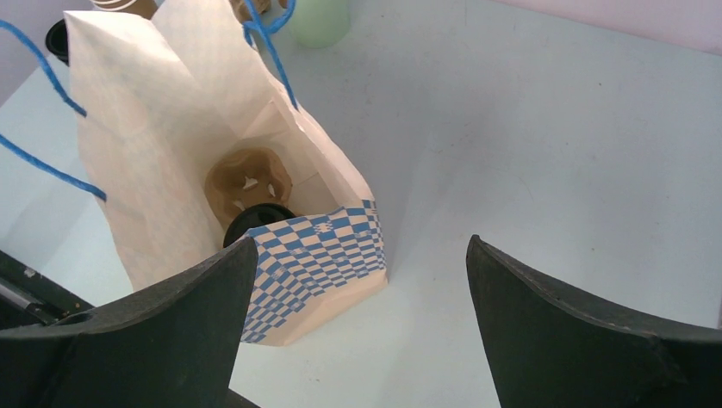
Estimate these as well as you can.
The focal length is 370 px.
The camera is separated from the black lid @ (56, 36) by 24 inches.
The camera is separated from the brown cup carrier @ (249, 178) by 21 inches.
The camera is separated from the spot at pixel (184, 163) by 17 inches.
